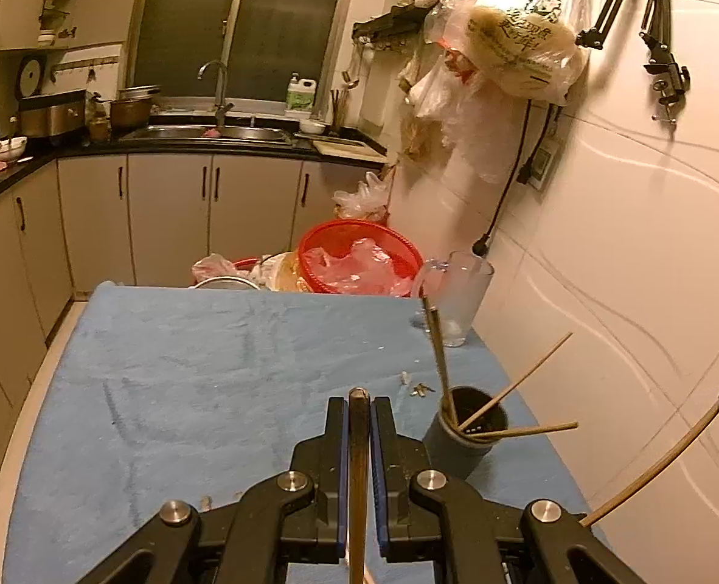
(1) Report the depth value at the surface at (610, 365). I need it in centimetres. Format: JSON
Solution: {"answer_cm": 50}
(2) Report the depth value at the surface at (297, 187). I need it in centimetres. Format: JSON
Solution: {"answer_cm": 149}
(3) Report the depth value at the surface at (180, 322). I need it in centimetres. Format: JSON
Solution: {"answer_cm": 53}
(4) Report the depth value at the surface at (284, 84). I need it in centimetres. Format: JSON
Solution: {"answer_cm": 180}
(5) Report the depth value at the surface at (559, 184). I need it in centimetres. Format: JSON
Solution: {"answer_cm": 62}
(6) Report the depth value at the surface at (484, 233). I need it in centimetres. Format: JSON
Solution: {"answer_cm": 81}
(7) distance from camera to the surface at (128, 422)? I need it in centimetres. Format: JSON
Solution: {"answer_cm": 36}
